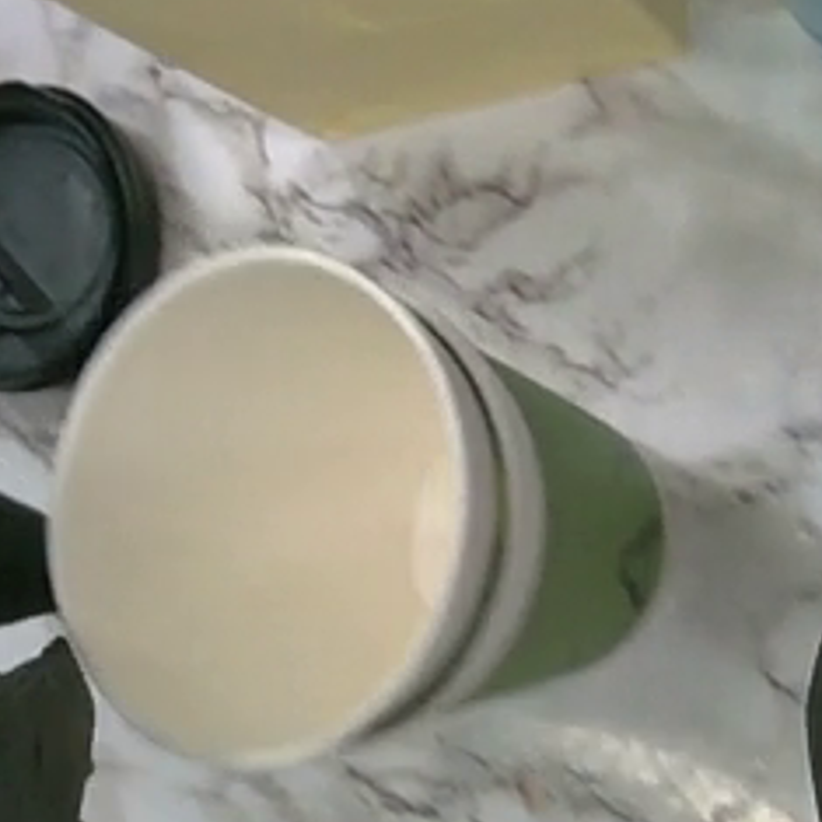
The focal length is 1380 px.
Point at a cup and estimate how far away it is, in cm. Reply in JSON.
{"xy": [337, 529], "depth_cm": 28.4}
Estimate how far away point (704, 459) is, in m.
0.329
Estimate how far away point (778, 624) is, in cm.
31.8
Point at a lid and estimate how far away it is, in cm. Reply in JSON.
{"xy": [12, 222], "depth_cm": 41.7}
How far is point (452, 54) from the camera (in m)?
0.332
